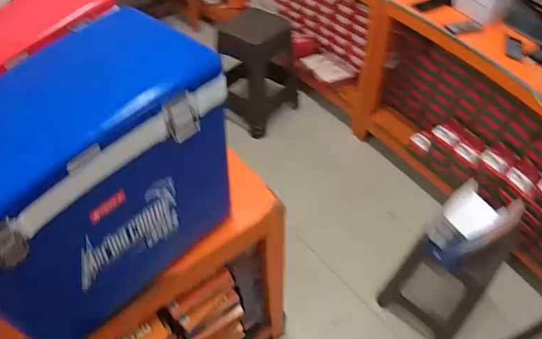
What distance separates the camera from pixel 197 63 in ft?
2.03

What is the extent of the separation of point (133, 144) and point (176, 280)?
0.39 m

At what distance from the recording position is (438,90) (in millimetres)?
1851

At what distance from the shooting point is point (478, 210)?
1220 millimetres

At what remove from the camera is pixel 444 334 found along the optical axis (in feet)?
4.77

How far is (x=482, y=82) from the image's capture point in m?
1.68

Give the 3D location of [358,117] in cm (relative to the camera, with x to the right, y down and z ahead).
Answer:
(43.1, -26.8, 213.2)

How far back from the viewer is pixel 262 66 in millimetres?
2034

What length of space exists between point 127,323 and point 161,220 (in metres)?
0.28

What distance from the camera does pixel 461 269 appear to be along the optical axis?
121.0 centimetres

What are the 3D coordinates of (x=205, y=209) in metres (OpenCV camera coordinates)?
(-0.121, 0.072, 0.794)

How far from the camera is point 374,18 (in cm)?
176.8

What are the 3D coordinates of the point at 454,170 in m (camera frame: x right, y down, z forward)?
(0.761, -0.008, 1.696)

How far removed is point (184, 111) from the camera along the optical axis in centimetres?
60.2
